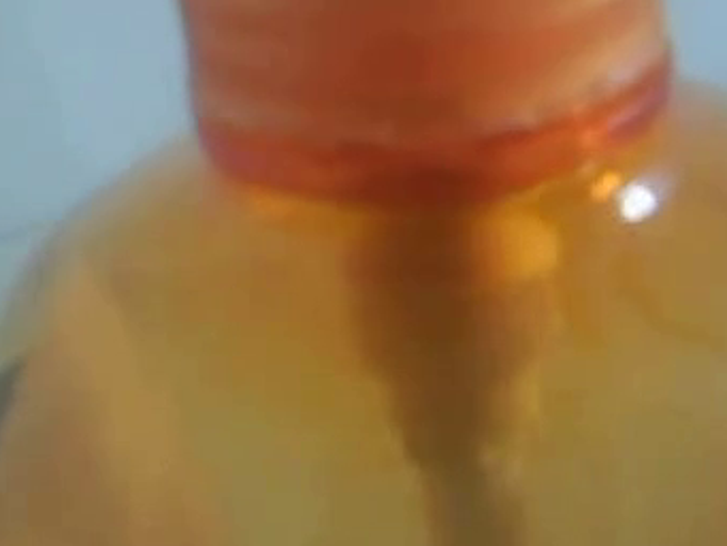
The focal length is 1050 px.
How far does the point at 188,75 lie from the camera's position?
493 millimetres

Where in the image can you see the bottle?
(472,399)

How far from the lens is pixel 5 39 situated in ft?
1.58

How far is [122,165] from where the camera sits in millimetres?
519

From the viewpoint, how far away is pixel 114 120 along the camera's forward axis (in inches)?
19.89

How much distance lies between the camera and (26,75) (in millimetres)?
491

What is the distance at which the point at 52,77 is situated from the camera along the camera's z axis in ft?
1.61

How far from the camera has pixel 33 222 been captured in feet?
1.76

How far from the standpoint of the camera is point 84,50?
1.590 feet
